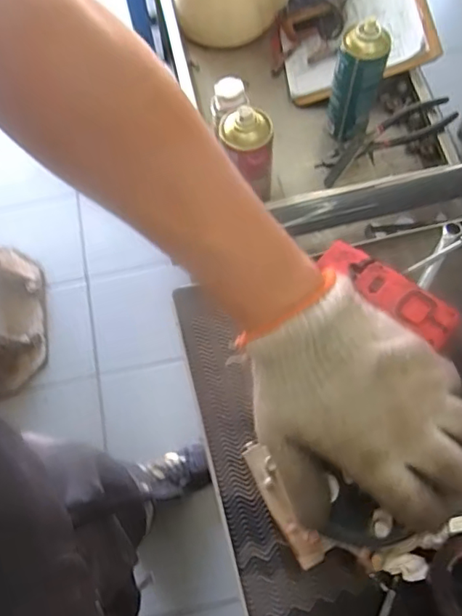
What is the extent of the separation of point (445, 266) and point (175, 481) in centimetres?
89.6

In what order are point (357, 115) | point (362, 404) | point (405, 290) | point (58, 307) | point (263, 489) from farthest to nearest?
1. point (58, 307)
2. point (357, 115)
3. point (405, 290)
4. point (263, 489)
5. point (362, 404)

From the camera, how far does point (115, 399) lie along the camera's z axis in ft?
4.68

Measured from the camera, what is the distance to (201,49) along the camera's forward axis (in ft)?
2.95

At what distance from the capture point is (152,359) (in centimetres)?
146.8

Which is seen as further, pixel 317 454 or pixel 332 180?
pixel 332 180

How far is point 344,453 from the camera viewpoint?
0.997 ft

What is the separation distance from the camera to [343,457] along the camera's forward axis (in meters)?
0.30

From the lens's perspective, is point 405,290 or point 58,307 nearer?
point 405,290

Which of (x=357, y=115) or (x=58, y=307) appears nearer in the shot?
(x=357, y=115)

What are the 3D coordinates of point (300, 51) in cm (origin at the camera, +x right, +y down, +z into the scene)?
(11.0, -40.6, 85.4)

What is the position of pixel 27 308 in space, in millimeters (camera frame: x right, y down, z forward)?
(-571, 2, 1504)

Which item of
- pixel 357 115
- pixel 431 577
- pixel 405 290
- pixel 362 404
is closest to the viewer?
pixel 362 404

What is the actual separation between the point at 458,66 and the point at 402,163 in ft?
4.21

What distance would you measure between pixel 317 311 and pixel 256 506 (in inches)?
12.03

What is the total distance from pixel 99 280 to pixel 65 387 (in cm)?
32.5

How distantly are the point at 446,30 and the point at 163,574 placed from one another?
1929 mm

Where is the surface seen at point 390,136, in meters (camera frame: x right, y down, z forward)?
(0.224, -0.240, 0.759)

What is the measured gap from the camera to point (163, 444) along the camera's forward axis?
1345mm

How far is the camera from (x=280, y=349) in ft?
1.02

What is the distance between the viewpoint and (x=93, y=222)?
5.312 feet

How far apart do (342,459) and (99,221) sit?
1.44 m

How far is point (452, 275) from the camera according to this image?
0.63 metres
